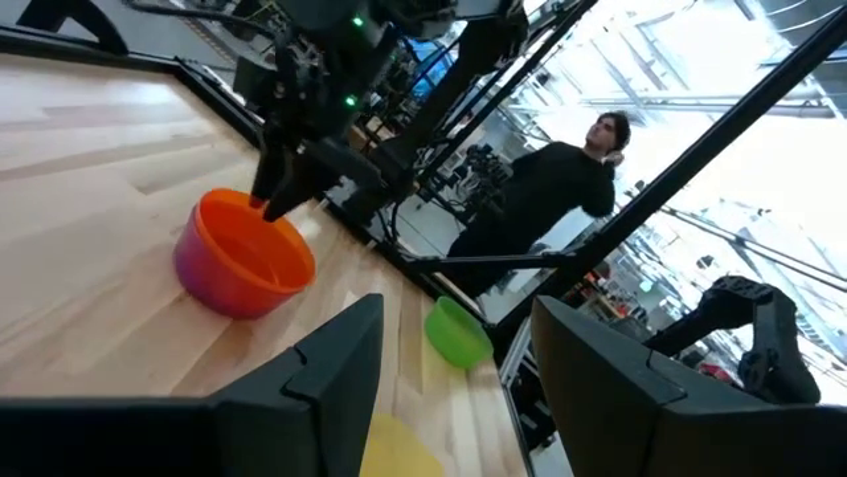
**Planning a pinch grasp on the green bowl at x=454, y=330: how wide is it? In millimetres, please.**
106 mm.

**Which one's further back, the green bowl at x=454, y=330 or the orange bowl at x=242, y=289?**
The green bowl.

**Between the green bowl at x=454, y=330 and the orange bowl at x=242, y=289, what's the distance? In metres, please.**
0.375 m.

